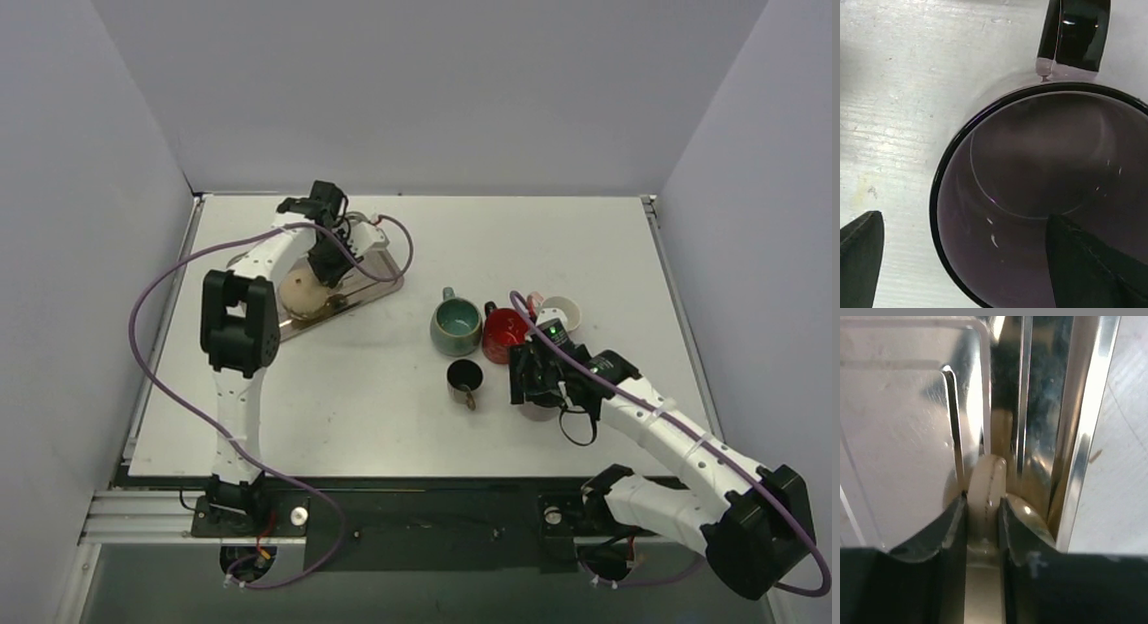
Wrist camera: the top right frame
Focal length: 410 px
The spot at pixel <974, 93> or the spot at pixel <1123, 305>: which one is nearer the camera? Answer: spot at pixel <1123, 305>
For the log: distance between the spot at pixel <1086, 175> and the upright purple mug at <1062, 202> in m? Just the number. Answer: 0.020
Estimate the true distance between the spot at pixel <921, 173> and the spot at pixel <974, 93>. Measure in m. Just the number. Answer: 0.053
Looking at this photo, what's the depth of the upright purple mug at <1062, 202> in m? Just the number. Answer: 0.220
